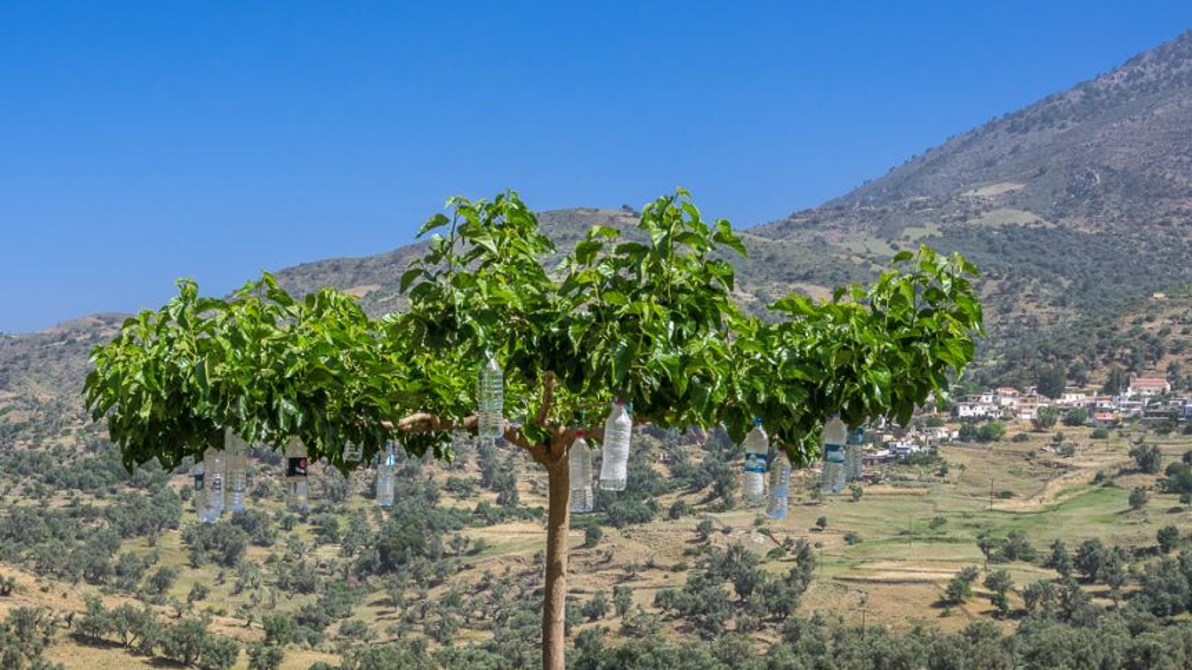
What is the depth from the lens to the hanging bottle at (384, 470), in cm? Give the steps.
Opposite edges: (388, 441), (385, 507)
Actual size across the view ≈ 41.8 cm
Size in pixels = √((388 − 385)² + (507 − 441)²) = 66 px
Focal length ≈ 1210 px
Depth = focal length × actual size ÷ size in pixels = 1210 × 41.8 ÷ 66 = 766.3 cm
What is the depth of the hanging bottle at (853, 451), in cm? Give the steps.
Opposite edges: (855, 428), (853, 481)
Actual size across the view ≈ 32.3 cm
Size in pixels = √((855 − 853)² + (481 − 428)²) = 53 px
Depth = focal length × actual size ÷ size in pixels = 1210 × 32.3 ÷ 53 = 737.4 cm
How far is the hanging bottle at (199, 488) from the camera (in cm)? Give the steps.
Opposite edges: (197, 461), (202, 522)
Actual size across the view ≈ 37.1 cm
Size in pixels = √((202 − 197)² + (522 − 461)²) = 61 px
Depth = focal length × actual size ÷ size in pixels = 1210 × 37.1 ÷ 61 = 735.9 cm
